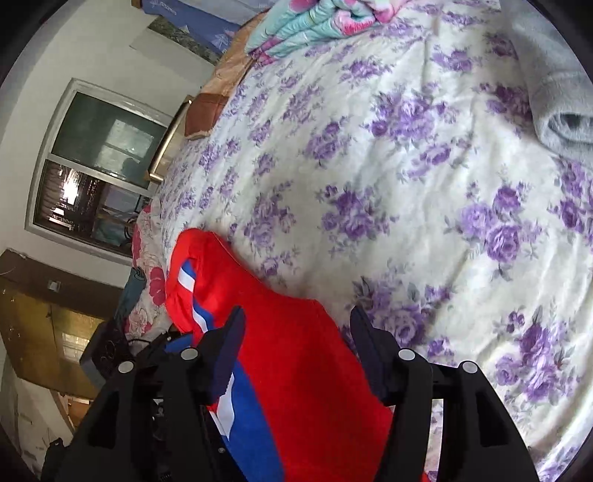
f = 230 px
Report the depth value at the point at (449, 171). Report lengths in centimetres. roughly 11.4 centimetres
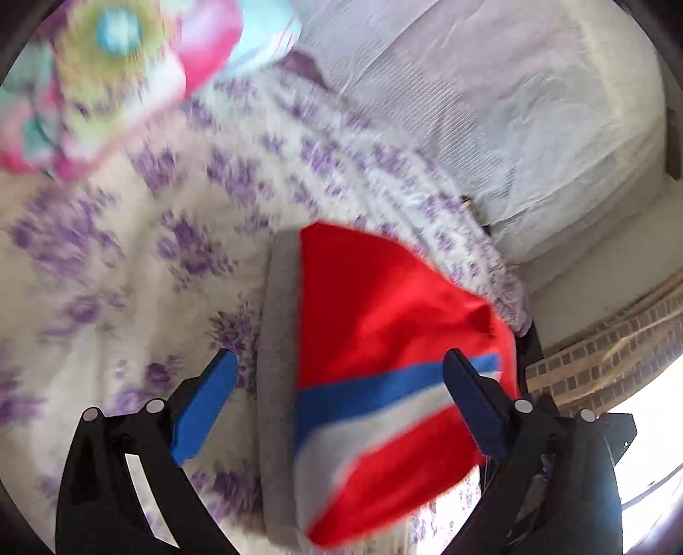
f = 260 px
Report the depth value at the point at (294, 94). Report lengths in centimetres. roughly 32.6 centimetres
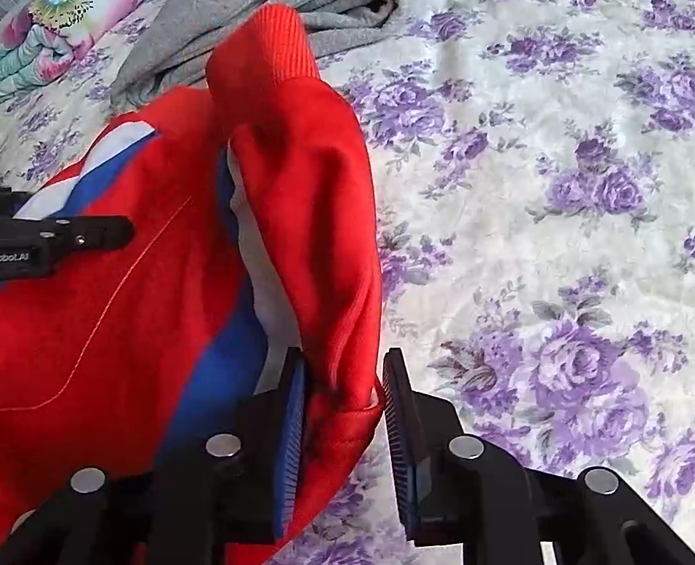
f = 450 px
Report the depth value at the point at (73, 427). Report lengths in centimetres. roughly 15.1 centimetres
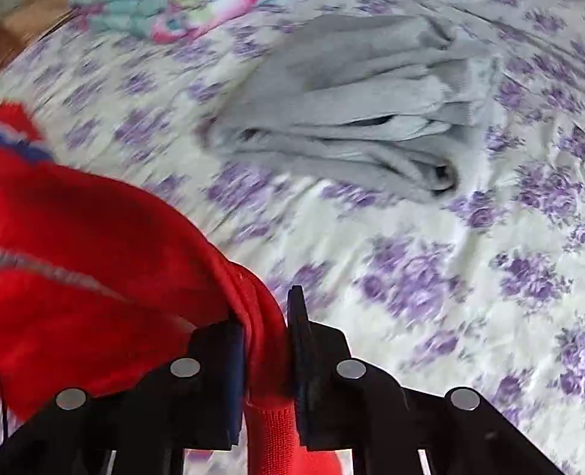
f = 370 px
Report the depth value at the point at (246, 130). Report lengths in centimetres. roughly 32.9 centimetres
